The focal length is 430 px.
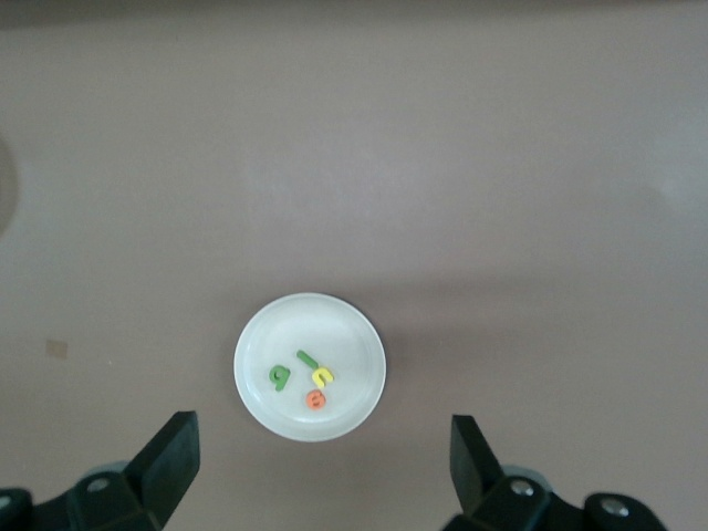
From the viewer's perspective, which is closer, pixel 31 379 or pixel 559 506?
pixel 559 506

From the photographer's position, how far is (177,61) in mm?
548

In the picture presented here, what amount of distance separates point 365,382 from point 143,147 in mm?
427

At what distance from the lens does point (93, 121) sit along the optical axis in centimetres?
55.7

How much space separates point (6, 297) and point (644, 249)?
33.95 inches

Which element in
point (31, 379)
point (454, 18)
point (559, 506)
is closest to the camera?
point (559, 506)

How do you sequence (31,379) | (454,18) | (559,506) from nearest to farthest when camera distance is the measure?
1. (559,506)
2. (454,18)
3. (31,379)

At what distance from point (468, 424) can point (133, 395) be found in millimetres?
584

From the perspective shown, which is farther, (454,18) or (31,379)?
(31,379)

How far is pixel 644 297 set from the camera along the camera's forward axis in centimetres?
56.6

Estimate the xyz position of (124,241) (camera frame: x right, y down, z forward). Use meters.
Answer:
(-0.312, -0.034, 0.571)

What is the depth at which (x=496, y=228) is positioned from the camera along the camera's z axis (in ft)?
1.839

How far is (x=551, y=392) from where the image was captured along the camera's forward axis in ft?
1.900

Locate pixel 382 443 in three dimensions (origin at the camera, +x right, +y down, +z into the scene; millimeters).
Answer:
(35, 243, 590)

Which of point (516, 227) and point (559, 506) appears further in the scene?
point (516, 227)

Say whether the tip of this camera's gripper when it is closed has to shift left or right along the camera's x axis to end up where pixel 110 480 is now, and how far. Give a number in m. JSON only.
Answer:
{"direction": "left", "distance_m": 0.052}

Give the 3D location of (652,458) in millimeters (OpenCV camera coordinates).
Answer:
(407, 264, 584)

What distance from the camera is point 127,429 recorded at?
1.952ft

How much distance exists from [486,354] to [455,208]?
201 millimetres

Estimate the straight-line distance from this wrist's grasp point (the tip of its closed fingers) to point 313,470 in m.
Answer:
0.489

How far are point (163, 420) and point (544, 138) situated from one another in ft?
2.099

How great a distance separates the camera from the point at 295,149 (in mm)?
556

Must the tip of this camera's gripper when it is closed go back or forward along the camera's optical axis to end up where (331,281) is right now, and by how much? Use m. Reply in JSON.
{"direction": "forward", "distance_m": 0.407}

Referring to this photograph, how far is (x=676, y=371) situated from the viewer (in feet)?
1.882

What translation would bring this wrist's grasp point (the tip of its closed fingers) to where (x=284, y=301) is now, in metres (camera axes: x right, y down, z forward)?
(-0.083, -0.015, 0.393)

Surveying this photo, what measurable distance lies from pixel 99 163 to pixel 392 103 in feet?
1.291

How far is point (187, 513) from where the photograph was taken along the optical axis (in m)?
0.605
